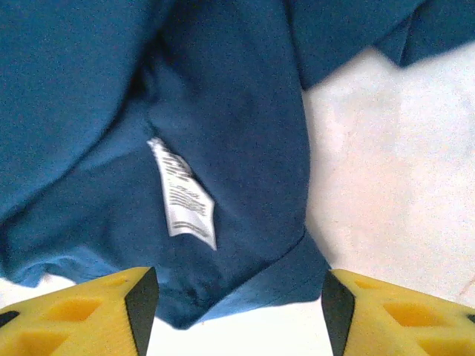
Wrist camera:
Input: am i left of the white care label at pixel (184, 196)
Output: no
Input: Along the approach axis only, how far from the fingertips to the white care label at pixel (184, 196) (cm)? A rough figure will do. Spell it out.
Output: seven centimetres
